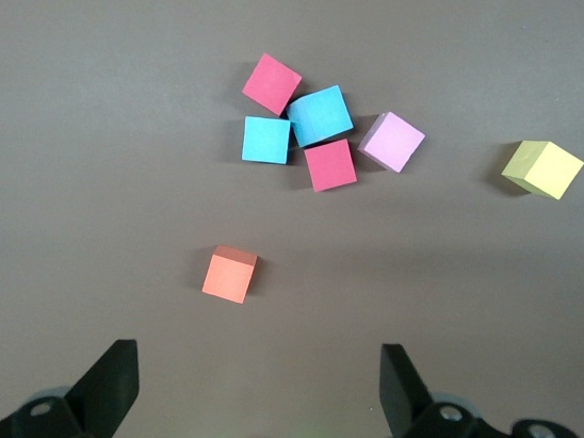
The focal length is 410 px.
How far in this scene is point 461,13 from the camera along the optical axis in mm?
586

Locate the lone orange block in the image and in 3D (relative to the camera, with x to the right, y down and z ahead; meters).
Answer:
(229, 274), at (-0.090, 0.080, 0.596)

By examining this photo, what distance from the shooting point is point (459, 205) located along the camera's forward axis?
0.641m

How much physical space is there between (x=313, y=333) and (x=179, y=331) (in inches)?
8.63

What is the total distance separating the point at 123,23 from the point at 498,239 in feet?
2.140

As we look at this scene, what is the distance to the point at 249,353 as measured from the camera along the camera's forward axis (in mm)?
683

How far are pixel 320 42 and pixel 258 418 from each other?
614mm

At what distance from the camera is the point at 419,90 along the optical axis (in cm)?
60.7

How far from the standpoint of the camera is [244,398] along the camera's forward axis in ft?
2.294

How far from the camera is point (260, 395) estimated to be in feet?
2.293

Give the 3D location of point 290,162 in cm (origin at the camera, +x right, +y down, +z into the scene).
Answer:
(-0.3, -8.6, 62.5)

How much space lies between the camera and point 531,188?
600 mm

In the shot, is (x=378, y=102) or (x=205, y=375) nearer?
(x=378, y=102)

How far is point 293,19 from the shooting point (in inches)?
23.02

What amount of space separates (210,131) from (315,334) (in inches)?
14.27

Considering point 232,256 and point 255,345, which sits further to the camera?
point 255,345

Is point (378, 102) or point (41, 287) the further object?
point (41, 287)

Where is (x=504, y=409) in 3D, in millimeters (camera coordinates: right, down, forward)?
(361, 324, 709)
